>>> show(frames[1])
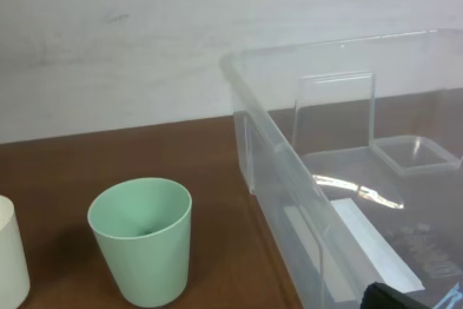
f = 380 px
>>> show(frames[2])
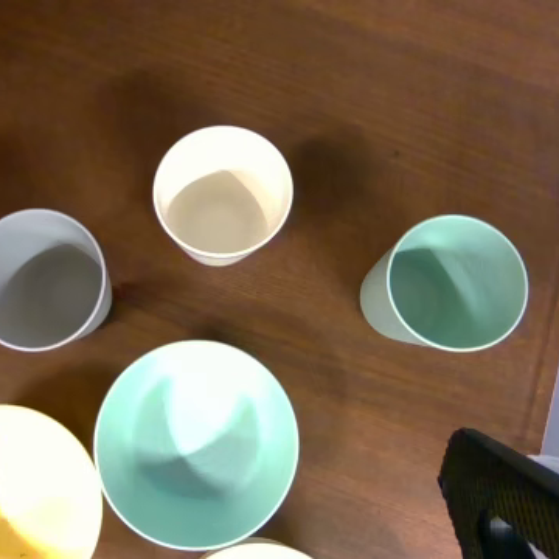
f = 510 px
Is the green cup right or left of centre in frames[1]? left
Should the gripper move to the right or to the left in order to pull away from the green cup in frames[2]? left
